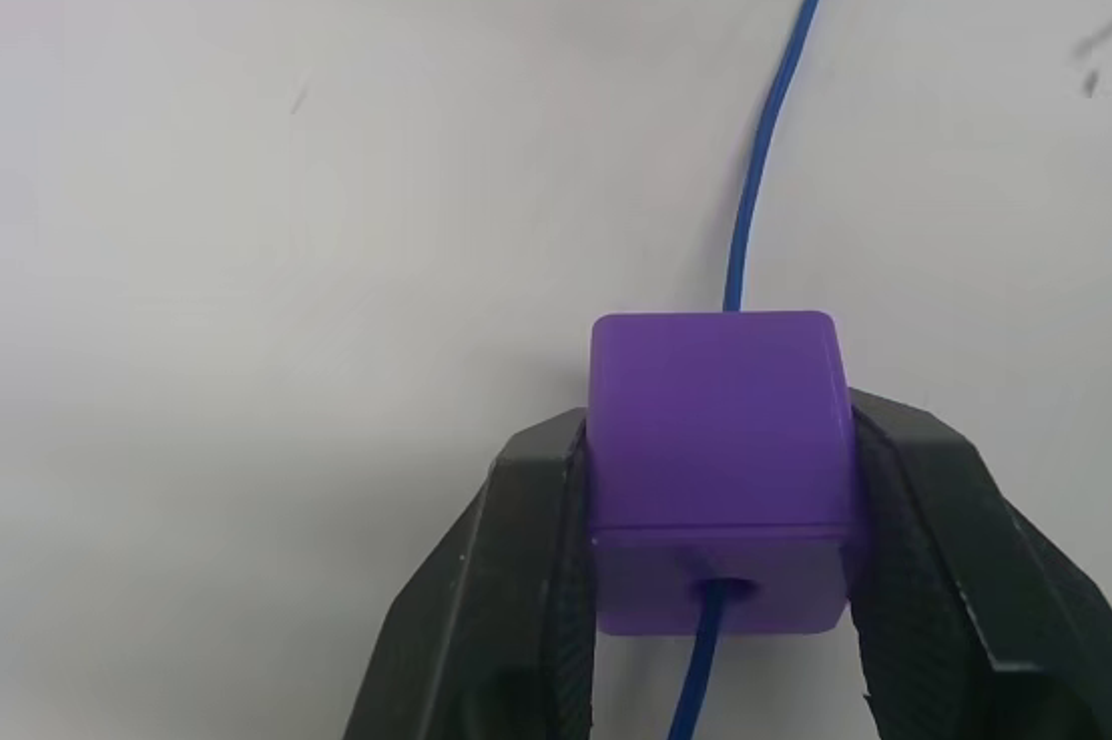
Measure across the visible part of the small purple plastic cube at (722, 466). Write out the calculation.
Actual size ≈ 3.7 cm
Edge pixels: (721, 313), (725, 630)
Apparent size = sqrt((725 - 721)^2 + (630 - 313)^2) = 317 px
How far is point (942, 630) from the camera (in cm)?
6.2
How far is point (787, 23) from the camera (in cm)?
14.4
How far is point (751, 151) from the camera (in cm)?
13.4
